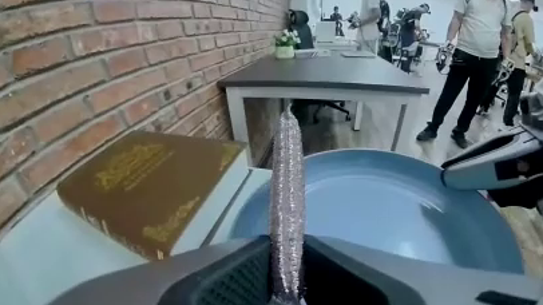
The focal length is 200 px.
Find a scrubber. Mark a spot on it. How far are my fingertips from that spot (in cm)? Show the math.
Where the fingertips would meet: at (298, 231), depth: about 11.0 cm
Scrubber: at (286, 194), depth: about 11.2 cm
Forward = object depth - fingertip depth = 11.2 - 11.0 = 0.2 cm
Right of the fingertips: about -0.7 cm
Down from the fingertips: about -2.1 cm
Total distance = sqrt(forward^2 + right^2 + down^2) = sqrt(0.2^2 + (-0.7)^2 + (-2.1)^2) = 2.2 cm
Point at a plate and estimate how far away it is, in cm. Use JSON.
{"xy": [420, 208], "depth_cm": 20.0}
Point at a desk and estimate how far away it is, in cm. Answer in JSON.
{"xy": [327, 74], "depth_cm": 86.0}
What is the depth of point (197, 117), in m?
0.709
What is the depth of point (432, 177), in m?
0.208
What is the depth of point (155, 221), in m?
0.153
